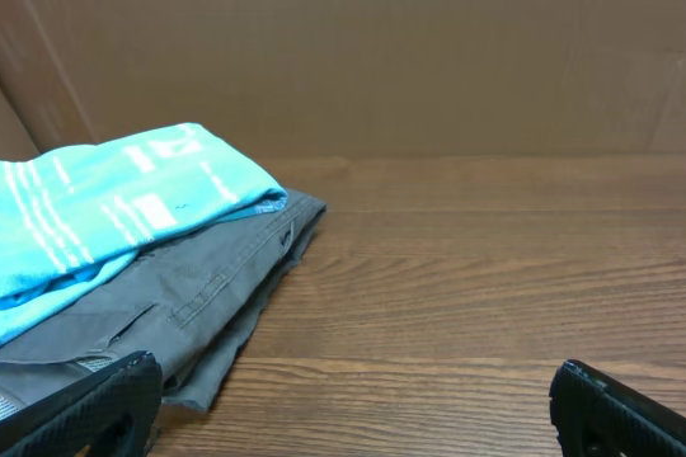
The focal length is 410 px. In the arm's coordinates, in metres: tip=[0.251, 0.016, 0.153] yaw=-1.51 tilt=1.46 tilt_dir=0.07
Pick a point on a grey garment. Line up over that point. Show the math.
Grey garment: at (175, 310)
Spot straight below the gripper: below the picture
Gap right in the picture ≈ -0.115 m
Gap up in the picture ≈ 0.123 m
Picture right, in the arm's axes = (cos(yaw), sin(yaw)) = (cos(-1.51), sin(-1.51)) = (0.061, -0.998)
Picture up, in the arm's axes = (-sin(yaw), cos(yaw)) = (0.998, 0.061)
Move = gap right * picture right + gap up * picture up = -0.115 * (0.061, -0.998) + 0.123 * (0.998, 0.061) = (0.116, 0.122) m
New position = tip + move = (0.251, 0.016) + (0.116, 0.122) = (0.367, 0.138) m
Distance to move = sqrt(0.116^2 + 0.122^2) = 0.168 m
Already lined up (within 0.02 m)? 0.168 >= 0.02, so no
